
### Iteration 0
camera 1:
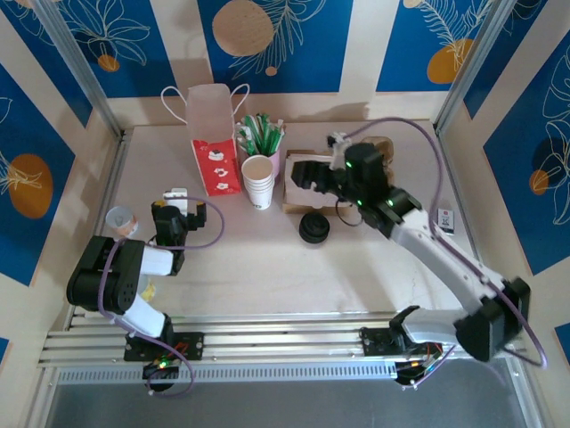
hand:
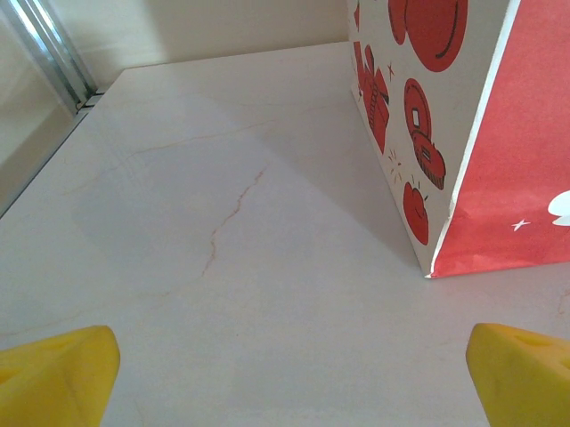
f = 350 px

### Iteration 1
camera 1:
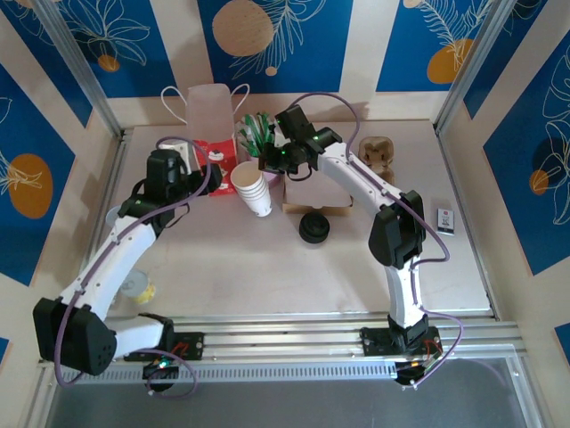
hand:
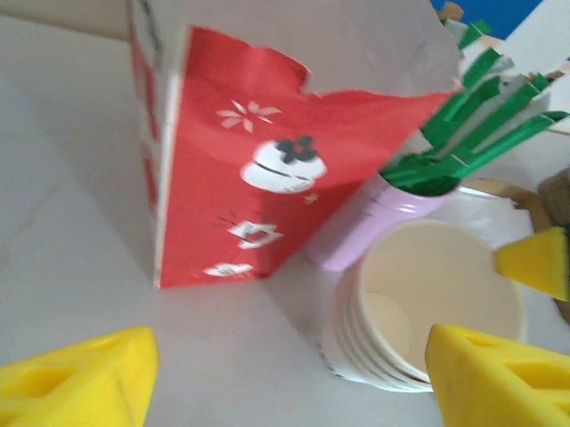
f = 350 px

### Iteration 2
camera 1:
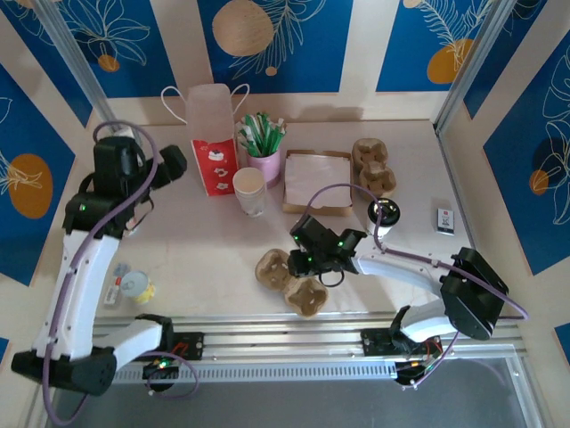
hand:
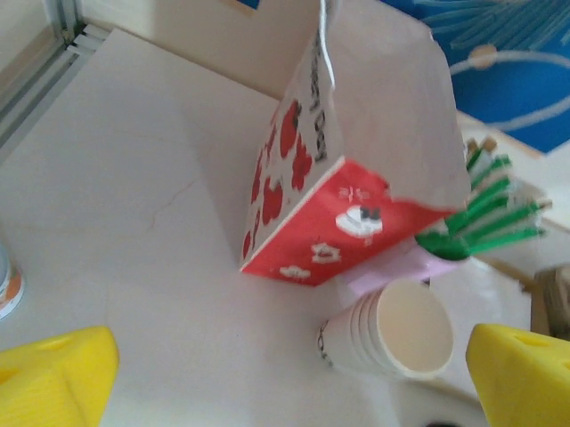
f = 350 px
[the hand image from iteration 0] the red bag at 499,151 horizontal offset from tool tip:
0.071 m right.
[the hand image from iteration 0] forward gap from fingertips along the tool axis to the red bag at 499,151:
0.048 m.
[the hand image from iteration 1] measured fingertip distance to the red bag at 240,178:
0.096 m.
